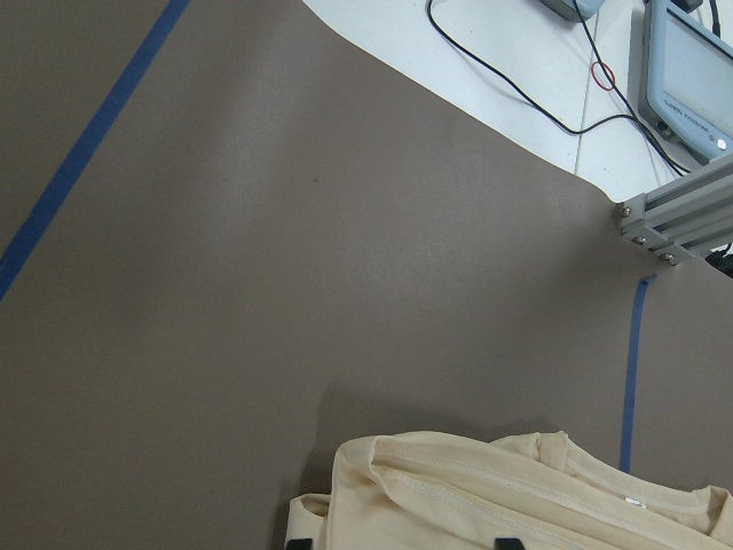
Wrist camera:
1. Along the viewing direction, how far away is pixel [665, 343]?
43.3 centimetres
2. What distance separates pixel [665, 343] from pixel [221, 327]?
35.5 centimetres
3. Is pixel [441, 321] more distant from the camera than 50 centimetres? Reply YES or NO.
NO
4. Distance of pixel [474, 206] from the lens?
38.7 centimetres
